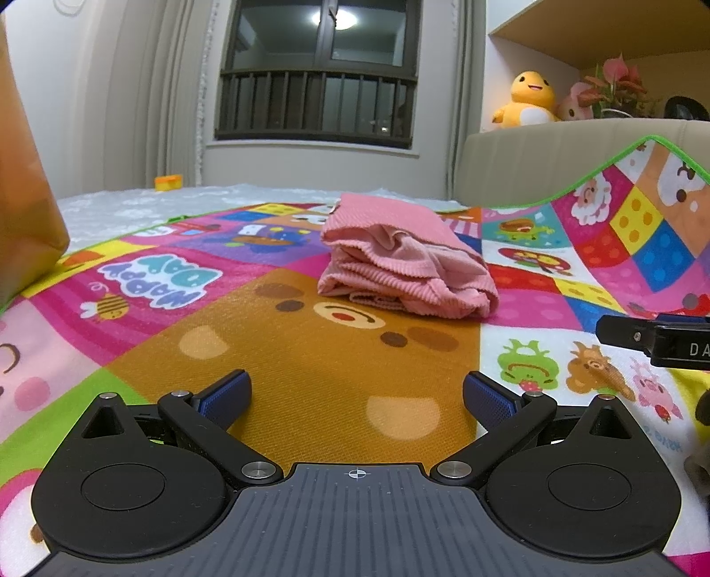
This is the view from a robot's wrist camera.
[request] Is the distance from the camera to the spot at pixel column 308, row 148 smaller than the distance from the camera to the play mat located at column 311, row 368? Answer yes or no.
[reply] No.
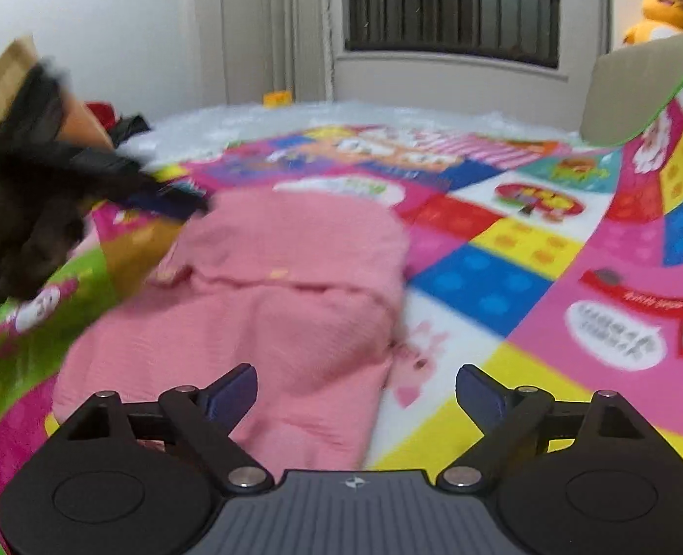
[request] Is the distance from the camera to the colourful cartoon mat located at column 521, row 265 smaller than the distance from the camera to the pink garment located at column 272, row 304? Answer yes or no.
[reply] No.
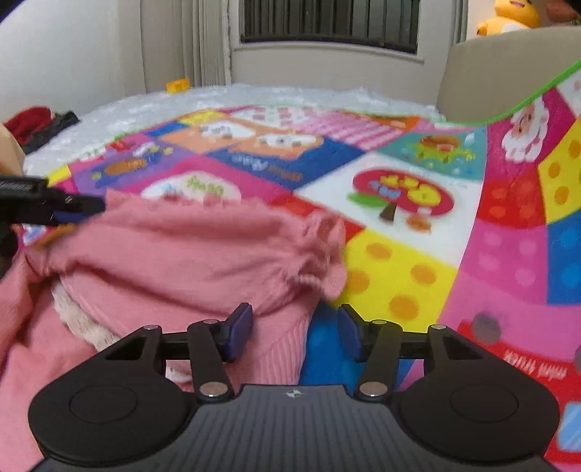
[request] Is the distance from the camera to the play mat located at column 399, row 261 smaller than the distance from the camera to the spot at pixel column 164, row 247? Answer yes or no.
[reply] No.
